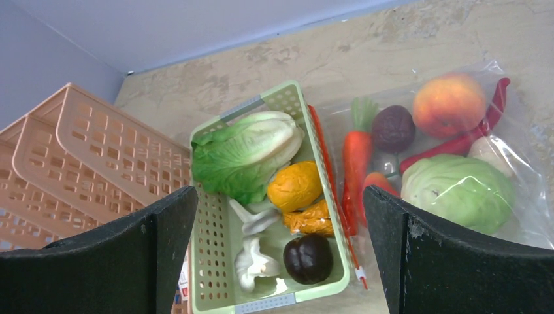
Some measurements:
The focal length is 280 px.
Give the pale-green cabbage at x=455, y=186's location relative to the fingertip point as (x, y, z) in inches; axes follow the camera with x forward, y right, z up. Answer: (4.3, 6.3, -0.3)
Relative to the camera, where is the carrot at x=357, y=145? Axes are x forward, y right, z up; units are inches. Answer: (14.9, 4.0, 0.8)
Give the red chili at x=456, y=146's location relative to the fingertip point as (x, y, z) in inches; axes follow the camera with x forward, y right, z up. Answer: (7.0, 8.1, 1.3)
